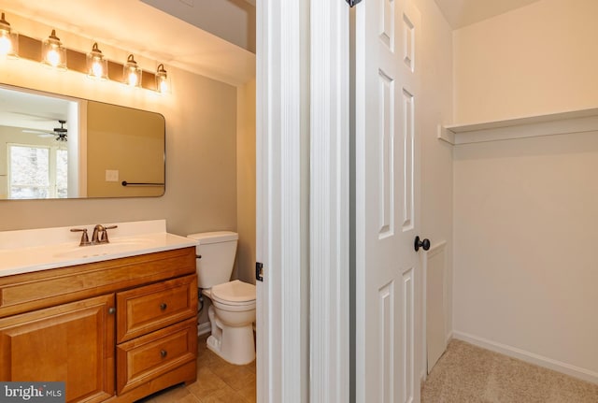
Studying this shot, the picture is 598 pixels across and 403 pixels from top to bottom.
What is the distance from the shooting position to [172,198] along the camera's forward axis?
2.31m

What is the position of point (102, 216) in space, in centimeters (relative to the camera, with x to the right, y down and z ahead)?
(-132, 10, 196)

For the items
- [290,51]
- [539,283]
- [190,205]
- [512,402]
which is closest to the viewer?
[290,51]

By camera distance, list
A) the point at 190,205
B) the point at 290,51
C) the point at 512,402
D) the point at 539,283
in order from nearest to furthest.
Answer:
1. the point at 290,51
2. the point at 512,402
3. the point at 539,283
4. the point at 190,205

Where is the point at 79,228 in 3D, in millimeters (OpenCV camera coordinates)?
(-1380, 171, 1838)

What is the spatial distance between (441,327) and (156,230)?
2164 millimetres

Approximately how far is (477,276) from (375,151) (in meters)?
1.74

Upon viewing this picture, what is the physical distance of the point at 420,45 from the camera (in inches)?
63.5

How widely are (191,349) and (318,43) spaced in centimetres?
184

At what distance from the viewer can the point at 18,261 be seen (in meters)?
1.34

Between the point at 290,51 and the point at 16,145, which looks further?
the point at 16,145

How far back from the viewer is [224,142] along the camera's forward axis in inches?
104

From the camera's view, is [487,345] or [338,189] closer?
[338,189]

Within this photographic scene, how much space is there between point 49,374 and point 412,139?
77.5 inches

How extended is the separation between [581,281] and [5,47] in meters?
3.52

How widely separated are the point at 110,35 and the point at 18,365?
186 cm

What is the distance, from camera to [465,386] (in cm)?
171

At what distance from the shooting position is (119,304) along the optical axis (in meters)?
1.53

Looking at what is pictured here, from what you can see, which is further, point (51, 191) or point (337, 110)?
point (51, 191)

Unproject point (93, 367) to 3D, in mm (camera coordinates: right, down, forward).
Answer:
(-1020, 827, 1451)

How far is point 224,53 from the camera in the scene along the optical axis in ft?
6.91

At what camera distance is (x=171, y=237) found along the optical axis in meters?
2.03

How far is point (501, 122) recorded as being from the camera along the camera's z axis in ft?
6.11
